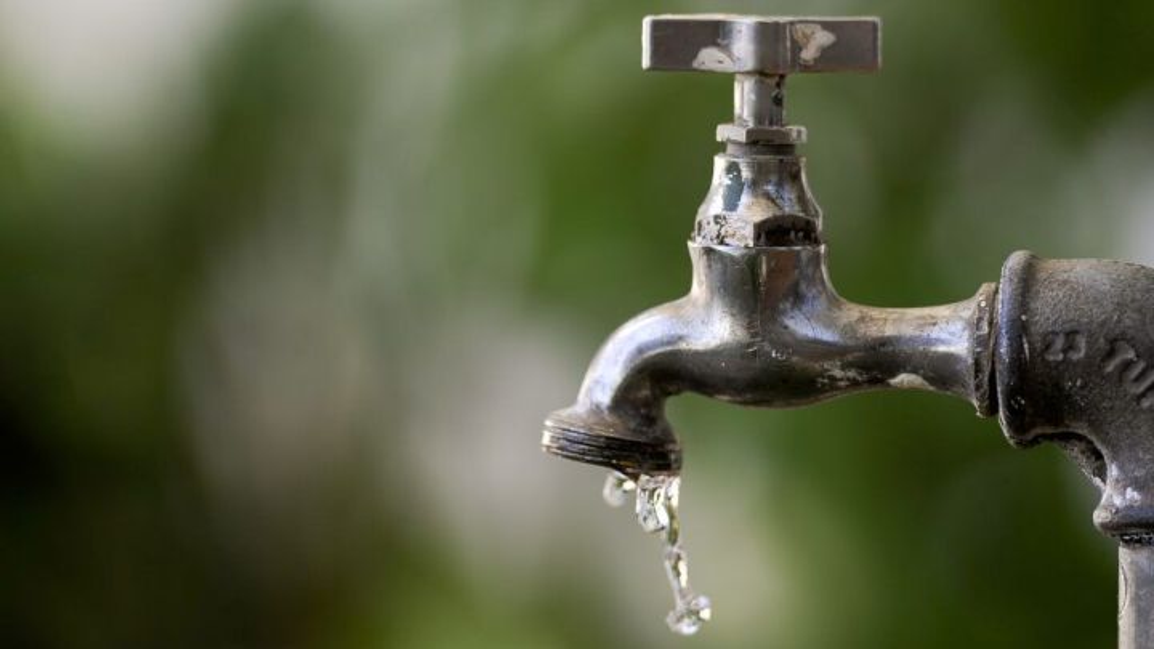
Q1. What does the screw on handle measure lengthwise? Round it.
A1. 2 in.

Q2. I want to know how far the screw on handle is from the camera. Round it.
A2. 20 in.

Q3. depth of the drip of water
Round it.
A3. 22 in.

